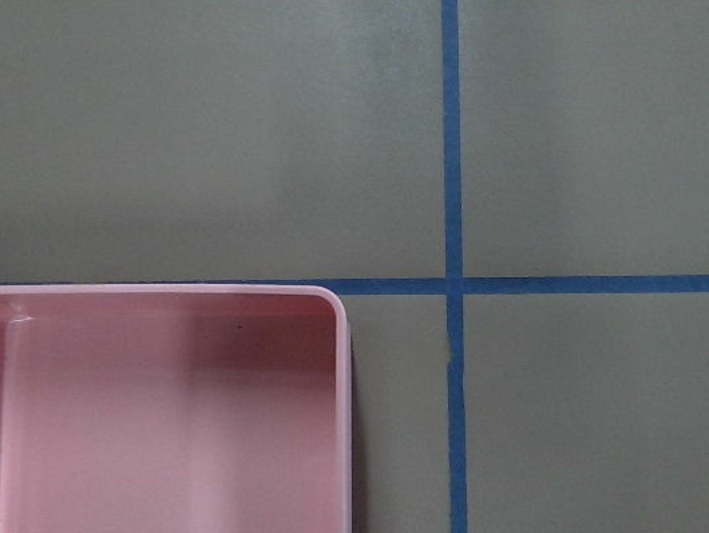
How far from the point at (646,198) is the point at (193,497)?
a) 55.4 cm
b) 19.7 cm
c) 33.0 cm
c
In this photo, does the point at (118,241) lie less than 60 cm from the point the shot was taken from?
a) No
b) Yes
b
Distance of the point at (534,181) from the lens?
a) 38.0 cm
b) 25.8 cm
a
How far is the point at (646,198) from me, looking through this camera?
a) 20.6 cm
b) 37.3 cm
b
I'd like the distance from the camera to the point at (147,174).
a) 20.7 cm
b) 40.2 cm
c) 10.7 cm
b
